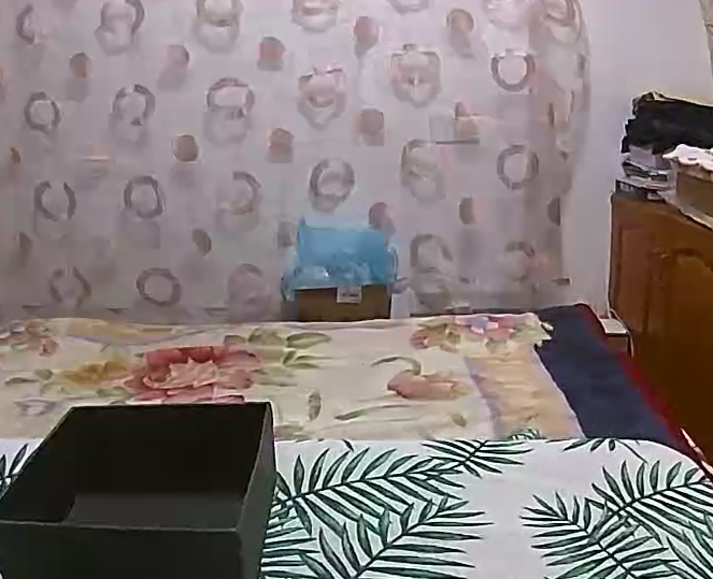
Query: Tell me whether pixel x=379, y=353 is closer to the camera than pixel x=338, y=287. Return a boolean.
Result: True
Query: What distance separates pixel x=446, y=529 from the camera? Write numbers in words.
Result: Thirty-five centimetres
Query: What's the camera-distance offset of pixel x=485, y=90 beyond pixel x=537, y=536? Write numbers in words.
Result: One hundred seventy-nine centimetres
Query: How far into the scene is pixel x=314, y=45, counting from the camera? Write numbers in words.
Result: Two hundred ten centimetres
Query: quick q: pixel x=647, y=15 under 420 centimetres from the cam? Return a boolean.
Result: True
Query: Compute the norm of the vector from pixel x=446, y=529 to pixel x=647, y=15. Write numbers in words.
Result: Two hundred thirty-one centimetres
